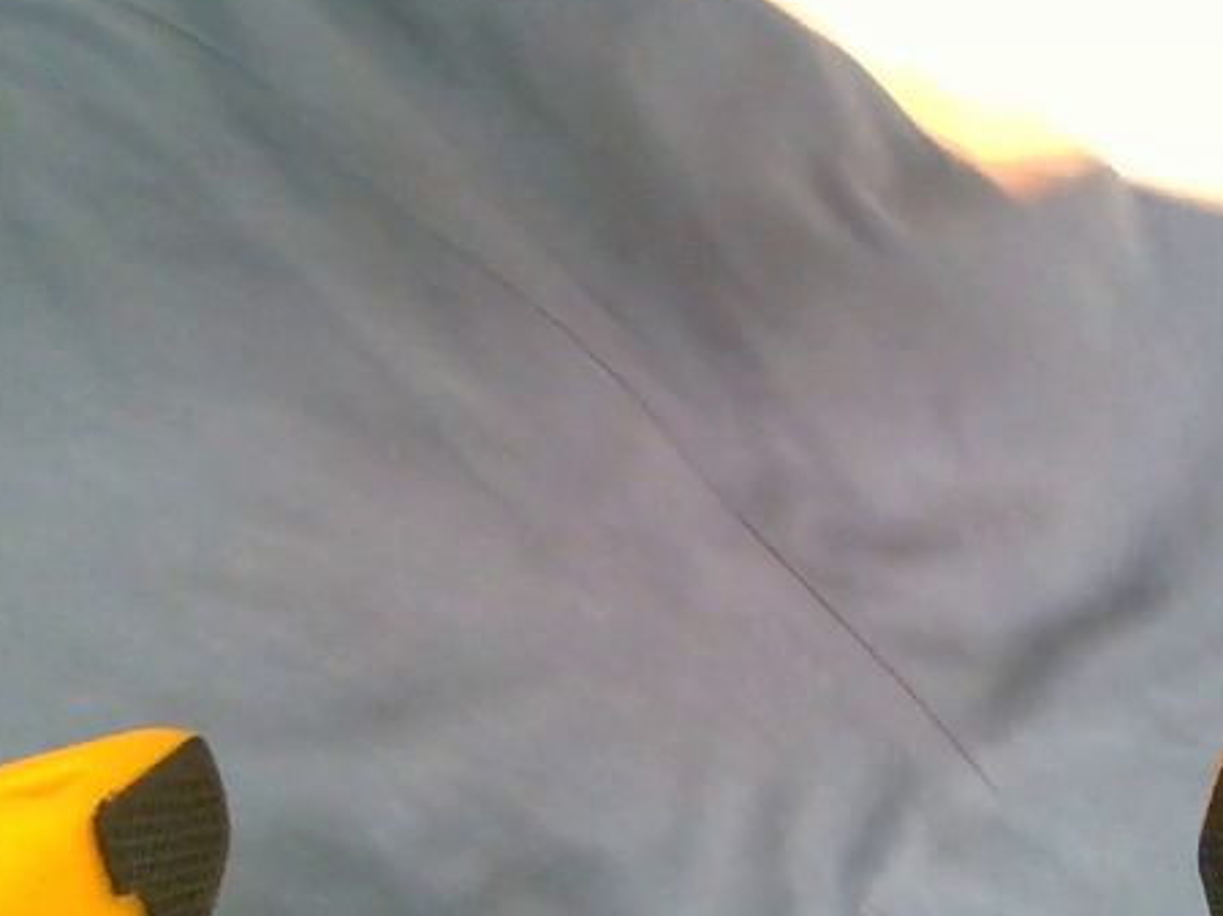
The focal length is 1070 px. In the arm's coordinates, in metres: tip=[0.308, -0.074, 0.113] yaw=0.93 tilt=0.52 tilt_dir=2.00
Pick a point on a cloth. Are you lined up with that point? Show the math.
Cloth: pixel (716, 558)
Where the gripper would land: (561, 590)
Error right in the picture: about 0.029 m
Error up in the picture: about 0.005 m
Picture right, in the arm's axes = (cos(yaw), sin(yaw)) = (cos(0.93), sin(0.93)) = (0.598, 0.802)
Picture up, in the arm's axes = (-sin(yaw), cos(yaw)) = (-0.802, 0.598)
Move = error right * picture right + error up * picture up = 0.029 * (0.598, 0.802) + 0.005 * (-0.802, 0.598) = (0.013, 0.026) m
New position = tip + move = (0.308, -0.074) + (0.013, 0.026) = (0.321, -0.048) m
Length of the move = sqrt(0.013^2 + 0.026^2) = 0.029 m
Lined up (within 0.02 m)? 0.029 >= 0.02, so no
